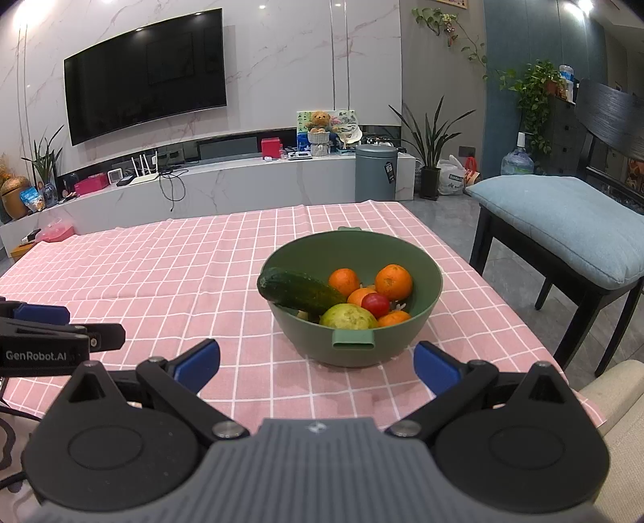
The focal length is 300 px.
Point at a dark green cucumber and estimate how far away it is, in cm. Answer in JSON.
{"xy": [302, 292], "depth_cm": 29.1}
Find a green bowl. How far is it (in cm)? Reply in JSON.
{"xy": [394, 340], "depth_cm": 26.1}
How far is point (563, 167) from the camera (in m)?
1.931
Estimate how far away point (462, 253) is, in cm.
139.0
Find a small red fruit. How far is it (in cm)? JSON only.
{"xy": [375, 304], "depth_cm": 32.0}
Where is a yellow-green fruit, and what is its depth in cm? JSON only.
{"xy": [348, 317], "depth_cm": 28.2}
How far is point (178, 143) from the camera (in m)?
1.790
